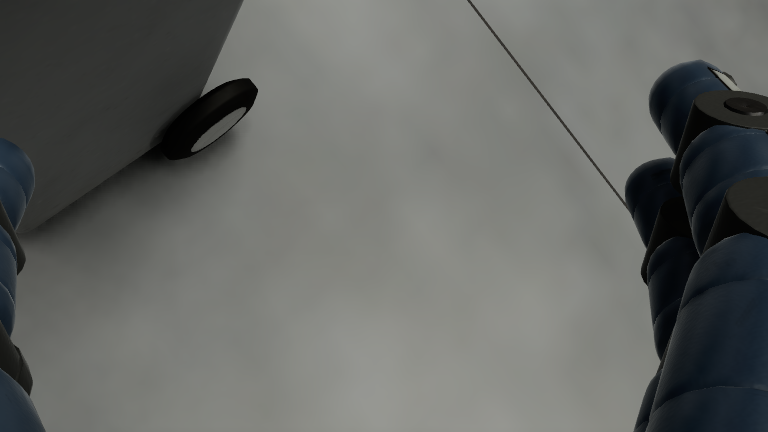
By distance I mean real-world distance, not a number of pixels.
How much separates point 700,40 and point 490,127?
0.875m

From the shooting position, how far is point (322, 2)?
1.274m

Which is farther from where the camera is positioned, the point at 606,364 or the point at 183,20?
the point at 606,364

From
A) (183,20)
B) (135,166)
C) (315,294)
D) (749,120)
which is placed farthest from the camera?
(315,294)

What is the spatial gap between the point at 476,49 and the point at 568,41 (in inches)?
11.94

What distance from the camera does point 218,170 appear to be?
111.2 cm

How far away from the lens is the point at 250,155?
1.143 m

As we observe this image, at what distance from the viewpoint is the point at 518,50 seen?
1.475 metres

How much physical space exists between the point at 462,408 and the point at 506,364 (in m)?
0.145

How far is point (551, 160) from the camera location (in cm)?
144.8

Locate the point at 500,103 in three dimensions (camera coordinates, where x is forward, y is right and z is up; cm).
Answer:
(141.8, 28.5, 27.5)

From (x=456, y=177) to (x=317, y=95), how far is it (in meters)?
0.363

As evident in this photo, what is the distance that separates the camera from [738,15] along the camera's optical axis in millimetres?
1881

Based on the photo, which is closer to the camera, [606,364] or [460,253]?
[460,253]

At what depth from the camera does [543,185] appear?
4.667ft

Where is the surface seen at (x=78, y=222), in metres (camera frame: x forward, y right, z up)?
(0.998, -0.527, -0.011)

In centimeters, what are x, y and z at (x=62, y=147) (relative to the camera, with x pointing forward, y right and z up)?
(66.7, -37.0, 7.9)

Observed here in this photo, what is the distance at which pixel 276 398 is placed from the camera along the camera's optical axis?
3.522 feet

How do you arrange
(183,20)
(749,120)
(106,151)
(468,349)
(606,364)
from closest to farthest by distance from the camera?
(749,120) < (183,20) < (106,151) < (468,349) < (606,364)

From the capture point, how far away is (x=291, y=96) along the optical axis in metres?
1.202

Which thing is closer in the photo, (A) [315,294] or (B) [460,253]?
(A) [315,294]

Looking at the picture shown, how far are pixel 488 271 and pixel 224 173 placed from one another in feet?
2.015

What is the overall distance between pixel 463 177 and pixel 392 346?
1.376 ft
